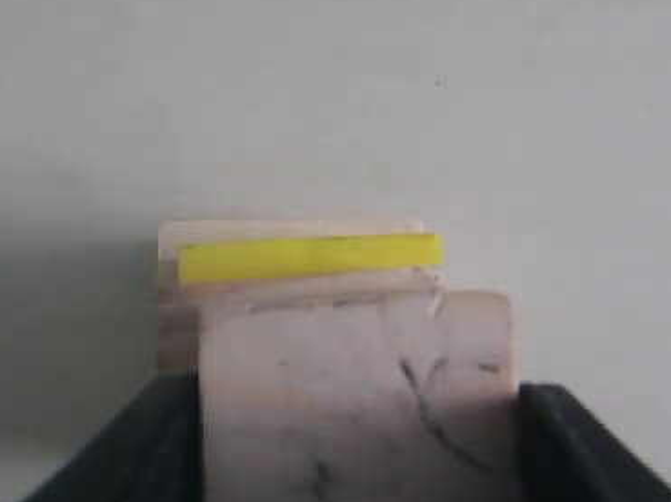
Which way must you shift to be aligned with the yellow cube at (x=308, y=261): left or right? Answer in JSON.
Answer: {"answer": "left"}
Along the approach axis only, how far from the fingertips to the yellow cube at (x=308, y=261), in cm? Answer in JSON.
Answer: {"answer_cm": 8.0}
